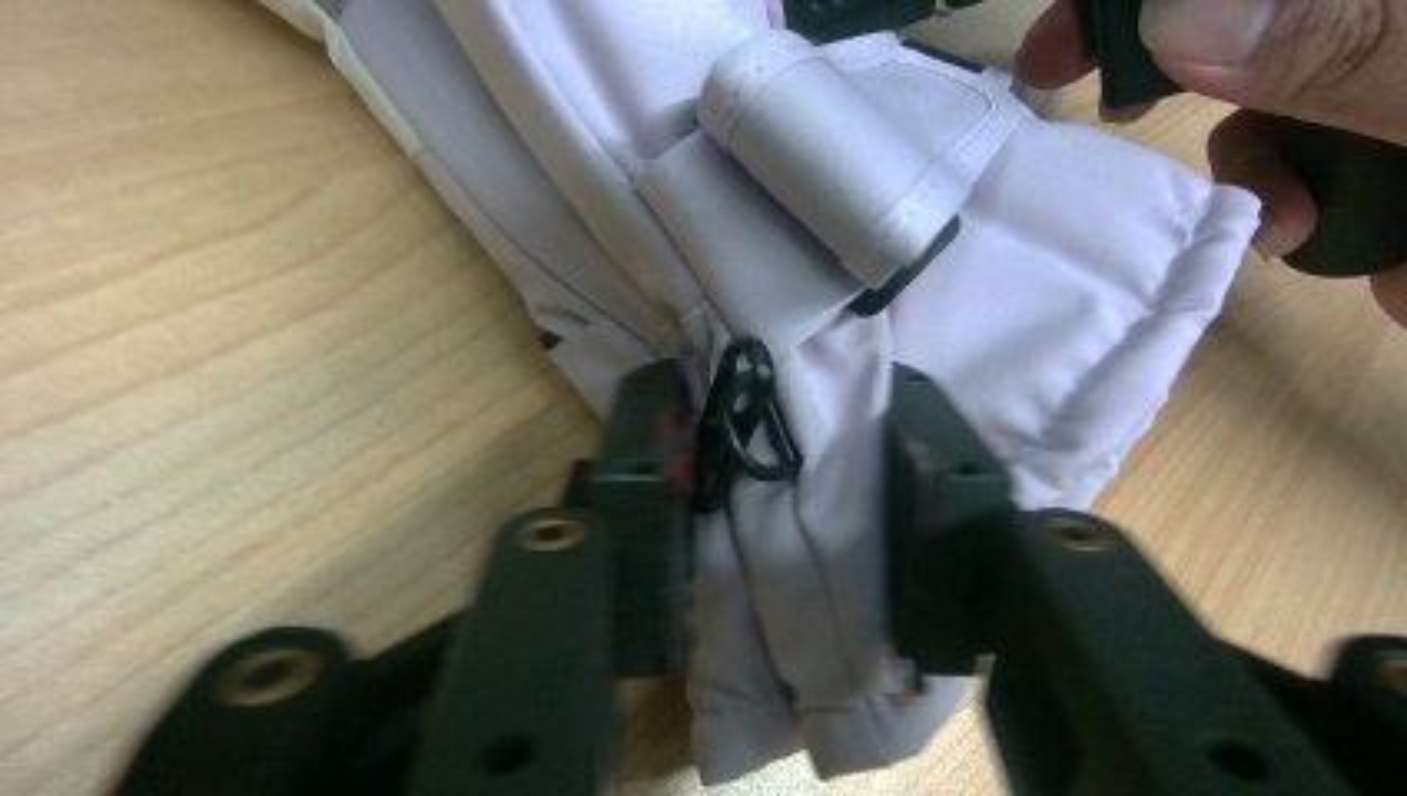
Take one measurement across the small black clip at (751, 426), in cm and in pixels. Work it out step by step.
True size ≈ 1.0 cm
Edge pixels: (701, 426), (784, 426)
Size in the image = 784 - 701 = 83 px
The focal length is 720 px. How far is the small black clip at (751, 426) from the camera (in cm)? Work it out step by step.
Distance from the camera = focal length × true size / size in the image = 720 × 1.0 / 83 = 8.7 cm
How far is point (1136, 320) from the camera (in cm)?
10.1
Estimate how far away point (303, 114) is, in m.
0.132
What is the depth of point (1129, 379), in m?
0.096
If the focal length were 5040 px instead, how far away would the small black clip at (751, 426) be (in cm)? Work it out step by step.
Distance from the camera = focal length × true size / size in the image = 5040 × 1.0 / 83 = 60.7 cm
